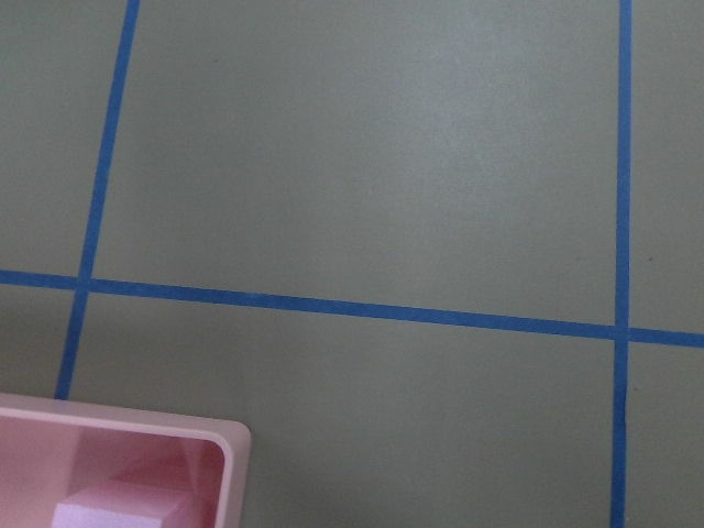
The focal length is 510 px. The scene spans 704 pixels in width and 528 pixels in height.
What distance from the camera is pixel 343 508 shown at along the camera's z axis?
1.148ft

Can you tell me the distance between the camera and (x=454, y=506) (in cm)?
35.1

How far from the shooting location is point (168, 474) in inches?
13.78

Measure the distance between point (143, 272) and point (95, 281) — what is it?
0.119 ft

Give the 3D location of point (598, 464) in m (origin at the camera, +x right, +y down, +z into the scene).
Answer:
(0.173, 0.142, 0.355)

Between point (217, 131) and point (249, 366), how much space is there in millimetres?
182

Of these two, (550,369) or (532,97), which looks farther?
(532,97)

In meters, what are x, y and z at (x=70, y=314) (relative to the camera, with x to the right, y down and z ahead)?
(-0.206, 0.038, 0.372)

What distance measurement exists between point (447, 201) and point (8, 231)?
0.332 meters

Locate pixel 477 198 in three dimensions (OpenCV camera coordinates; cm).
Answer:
(9.6, -4.8, 38.6)

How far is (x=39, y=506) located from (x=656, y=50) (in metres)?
0.575

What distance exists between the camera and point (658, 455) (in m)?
0.356

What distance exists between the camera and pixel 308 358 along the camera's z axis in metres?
0.367

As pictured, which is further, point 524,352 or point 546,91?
point 546,91

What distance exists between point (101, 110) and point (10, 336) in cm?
18.3

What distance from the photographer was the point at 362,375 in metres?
0.365

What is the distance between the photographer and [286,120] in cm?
39.7

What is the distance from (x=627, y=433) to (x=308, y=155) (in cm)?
30.8

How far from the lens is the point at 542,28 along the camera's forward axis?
41.0cm

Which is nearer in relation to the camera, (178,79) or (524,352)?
(524,352)

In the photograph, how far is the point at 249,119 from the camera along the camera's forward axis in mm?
397
